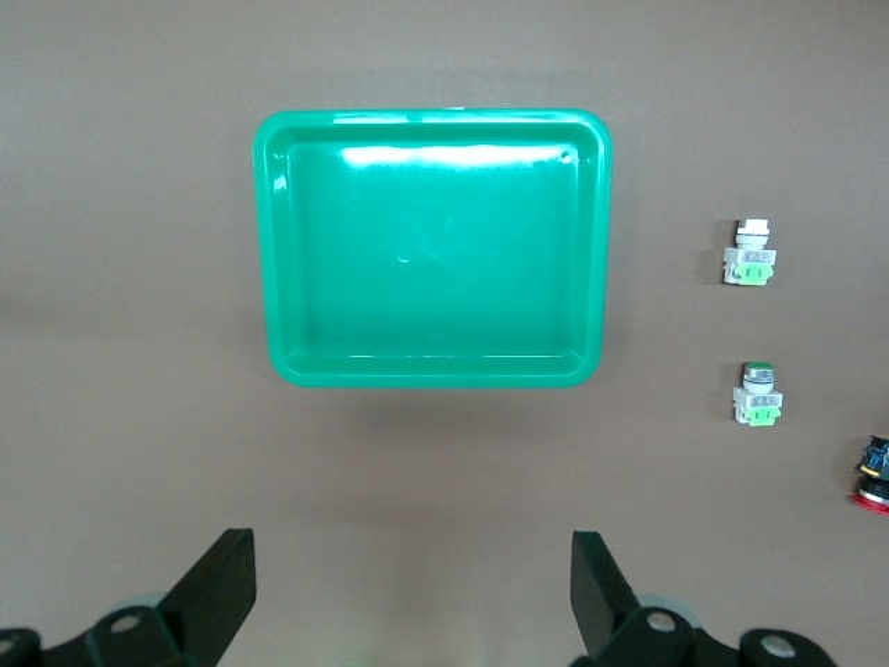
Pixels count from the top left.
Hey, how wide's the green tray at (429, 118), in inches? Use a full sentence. The green tray at (429, 118) has a width of 13.1 in.
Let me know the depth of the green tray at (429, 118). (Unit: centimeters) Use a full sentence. In camera coordinates, the green tray at (429, 118) has a depth of 48.9 cm.
